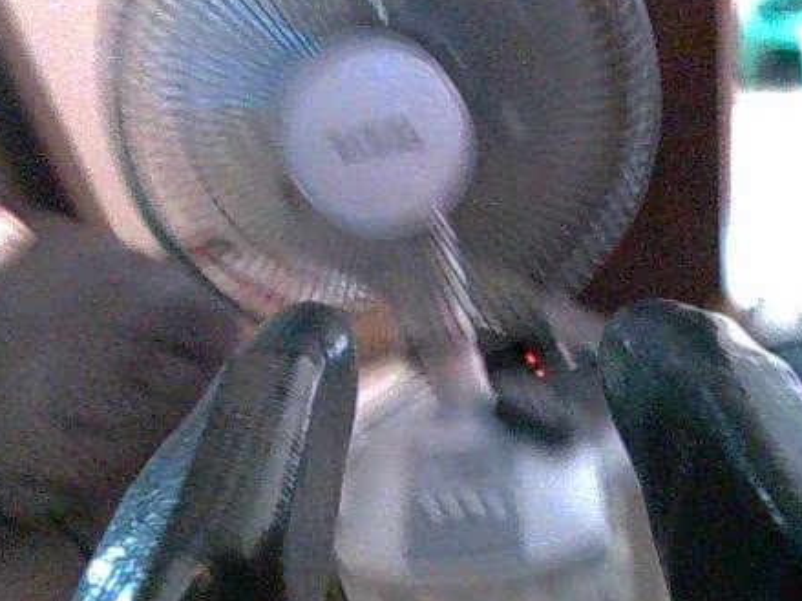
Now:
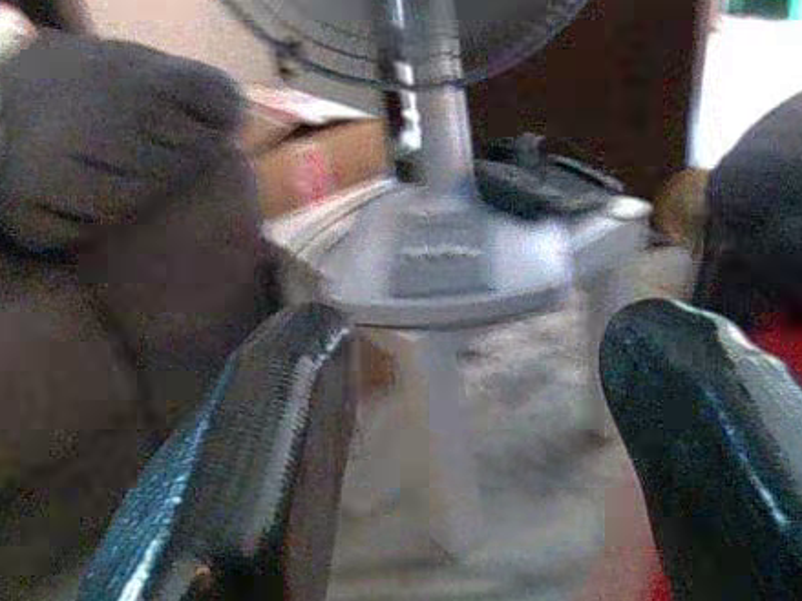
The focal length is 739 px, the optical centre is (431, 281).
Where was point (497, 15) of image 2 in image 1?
[506, 276]
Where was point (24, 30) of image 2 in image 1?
[16, 233]
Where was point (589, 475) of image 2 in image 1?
out of view
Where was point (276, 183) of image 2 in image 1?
hidden
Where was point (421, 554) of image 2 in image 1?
out of view
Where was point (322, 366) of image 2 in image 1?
on the gripper
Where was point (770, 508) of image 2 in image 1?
on the gripper
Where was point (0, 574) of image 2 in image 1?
out of view
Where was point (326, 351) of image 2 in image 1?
on the gripper
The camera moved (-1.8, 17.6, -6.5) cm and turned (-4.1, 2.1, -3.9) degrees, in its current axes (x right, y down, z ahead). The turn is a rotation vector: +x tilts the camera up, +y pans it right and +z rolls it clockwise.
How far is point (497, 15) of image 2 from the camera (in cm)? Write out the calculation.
In image 1: (506, 276)
Lens distortion: small
Corrected for the turn = (506, 276) rotated by (4.1, -2.1, 3.9) degrees = (481, 227)
Shift in y = 227 - 15 = 212 px
Pixels from centre = 227 - 281 = -54 px
Depth = (focal length · move down - pixels from centre · move ahead) / shift = (739 · 17.6 - (-54) · (-6.5)) / 212 = (13006.4 - 351) / 212 = 12655.4 / 212 = 59.7 cm
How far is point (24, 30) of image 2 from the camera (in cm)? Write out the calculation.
In image 1: (16, 233)
Lens distortion: small
Corrected for the turn = (16, 233) rotated by (4.1, -2.1, 3.9) degrees = (-18, 148)
Shift in y = 148 - 30 = 118 px
Pixels from centre = 148 - 281 = -133 px
Depth = (focal length · move down - pixels from centre · move ahead) / shift = (739 · 17.6 - (-133) · (-6.5)) / 118 = (13006.4 - 864.5) / 118 = 12141.9 / 118 = 102.9 cm
